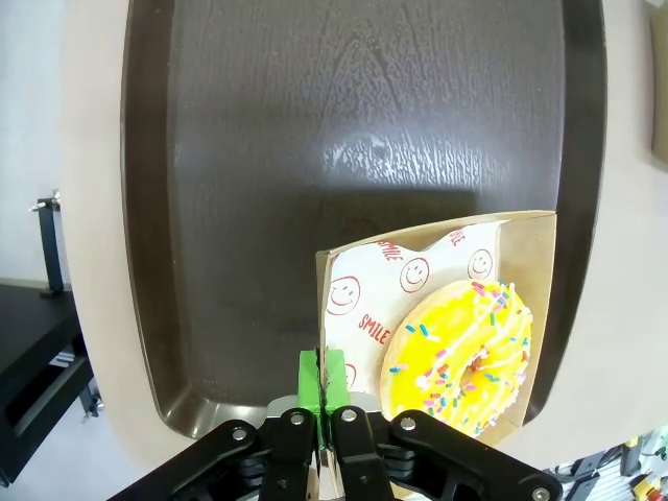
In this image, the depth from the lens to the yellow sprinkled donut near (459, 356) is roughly 16.1 centimetres.
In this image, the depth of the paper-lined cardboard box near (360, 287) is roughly 14.9 centimetres.
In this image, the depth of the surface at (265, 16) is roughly 18.4 centimetres.
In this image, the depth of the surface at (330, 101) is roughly 20.1 centimetres.
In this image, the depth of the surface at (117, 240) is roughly 22.0 centimetres.
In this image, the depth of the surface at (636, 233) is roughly 23.9 centimetres.
